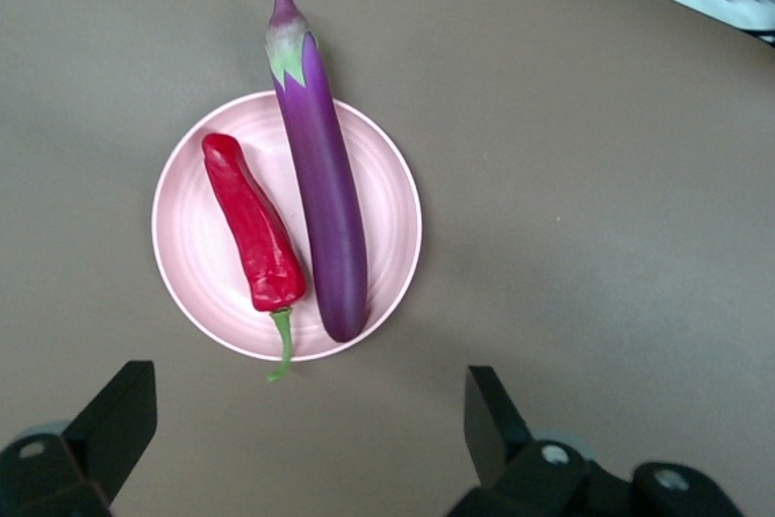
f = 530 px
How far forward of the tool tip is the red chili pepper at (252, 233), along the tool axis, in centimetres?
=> It's 21.0 centimetres.
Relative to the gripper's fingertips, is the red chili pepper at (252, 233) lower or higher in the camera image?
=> In the camera image, the red chili pepper at (252, 233) appears higher than the gripper's fingertips.
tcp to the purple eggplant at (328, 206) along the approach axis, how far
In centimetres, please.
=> Roughly 19.6 centimetres.
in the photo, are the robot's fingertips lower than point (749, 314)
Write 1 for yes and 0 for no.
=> 1.
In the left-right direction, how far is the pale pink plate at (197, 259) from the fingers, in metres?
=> Approximately 0.103 metres left.
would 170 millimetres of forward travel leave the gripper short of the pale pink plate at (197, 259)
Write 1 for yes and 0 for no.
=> 1
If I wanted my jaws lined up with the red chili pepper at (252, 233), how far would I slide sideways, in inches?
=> Best guess: 2.2 inches left.
